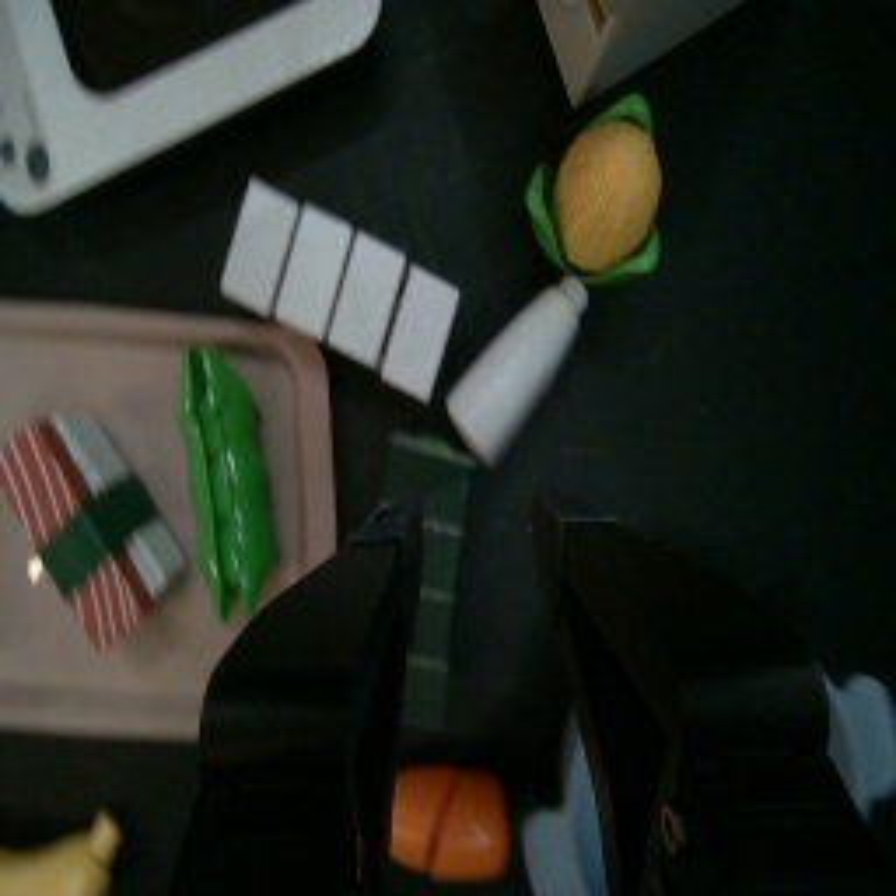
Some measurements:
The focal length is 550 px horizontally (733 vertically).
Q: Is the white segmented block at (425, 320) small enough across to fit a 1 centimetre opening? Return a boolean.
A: false
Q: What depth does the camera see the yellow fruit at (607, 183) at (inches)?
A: about 8.5 inches
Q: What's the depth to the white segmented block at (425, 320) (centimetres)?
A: about 23.3 centimetres
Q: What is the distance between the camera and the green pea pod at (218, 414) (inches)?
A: about 9.7 inches
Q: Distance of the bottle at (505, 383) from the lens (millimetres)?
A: about 232 millimetres
